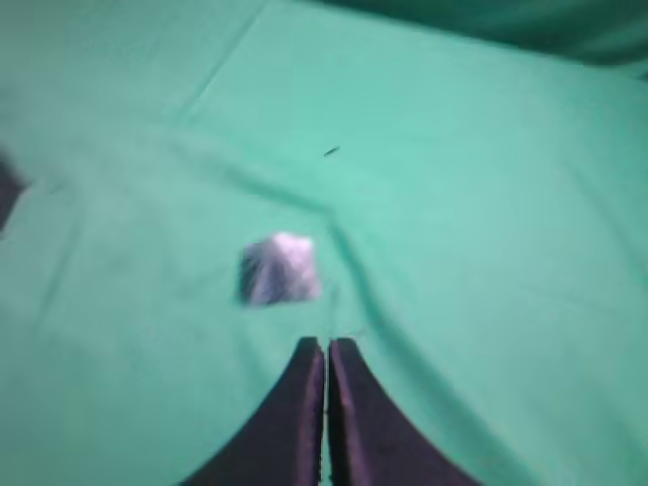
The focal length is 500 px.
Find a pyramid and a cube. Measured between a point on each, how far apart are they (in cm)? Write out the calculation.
Pyramid: at (278, 269), depth ≈ 40.4 cm
Cube: at (8, 193), depth ≈ 45.6 cm
Difference across the image ≈ 25.9 cm
Depth difference = 45.6 - 40.4 = 5.2 cm
Distance = sqrt(difference across the image^2 + depth difference^2) = sqrt(25.9^2 + 5.2^2) = 26.4 cm
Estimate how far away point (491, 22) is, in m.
0.640
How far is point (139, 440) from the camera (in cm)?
34.1
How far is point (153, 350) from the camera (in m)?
0.381
